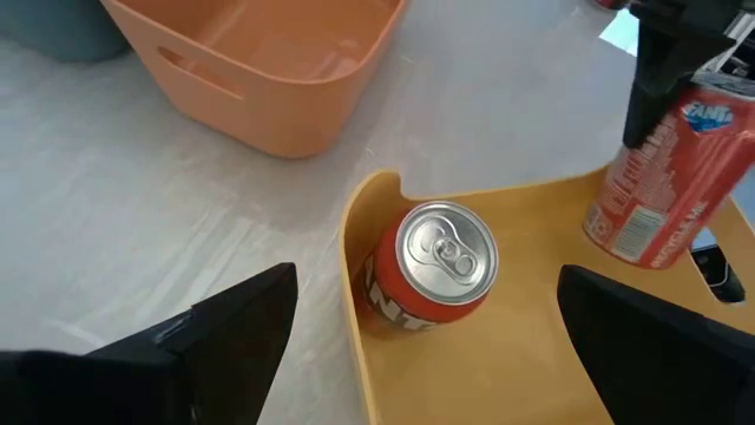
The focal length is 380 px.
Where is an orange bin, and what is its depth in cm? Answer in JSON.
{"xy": [257, 77], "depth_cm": 21.8}
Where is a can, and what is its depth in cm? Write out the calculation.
Pixel: (673, 177)
Edges: (645, 139), (722, 199)
Span in the image = √((722 - 645)² + (199 - 139)²) = 98 px
Actual span ≈ 5.7 cm
Depth = focal length × actual span / span in the image = 380 × 5.7 / 98 = 22.1 cm
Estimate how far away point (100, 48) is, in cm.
31.2
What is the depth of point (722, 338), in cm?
6.4
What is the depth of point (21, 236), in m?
0.264
